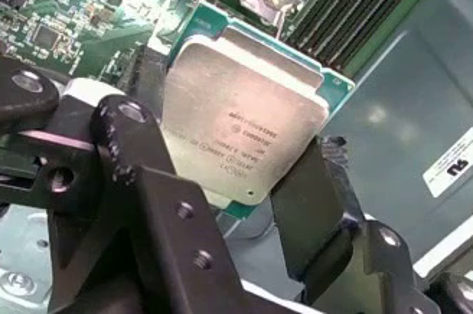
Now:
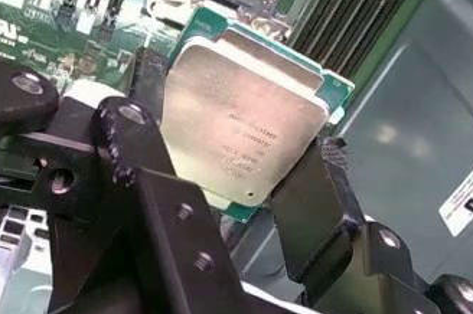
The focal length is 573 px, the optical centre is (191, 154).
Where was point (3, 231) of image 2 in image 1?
hidden
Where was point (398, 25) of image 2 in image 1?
[401, 13]
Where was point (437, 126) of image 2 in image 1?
[429, 103]
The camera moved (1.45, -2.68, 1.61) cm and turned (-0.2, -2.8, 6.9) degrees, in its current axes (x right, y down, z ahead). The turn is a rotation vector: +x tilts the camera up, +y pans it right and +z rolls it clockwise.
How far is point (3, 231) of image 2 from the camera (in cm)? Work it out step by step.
In image 1: hidden, so can't triangulate
Depth: about 34.1 cm
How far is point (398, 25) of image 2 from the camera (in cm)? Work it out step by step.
In image 1: (401, 13)
Lens distortion: small
With the camera's turn undone = (401, 13) rotated by (0.2, 2.8, -6.9) degrees = (414, -18)
Shift in y = -18 - 25 = -43 px
Pixels from centre = -18 - 154 = -172 px
Depth = (focal length * move down - pixels from centre * move ahead) / shift = (573 * (-2.68) - (-172) * 1.61) / (-43) = (-1535.64 - (-276.92)) / (-43) = -1258.72 / (-43) = 29.3 cm
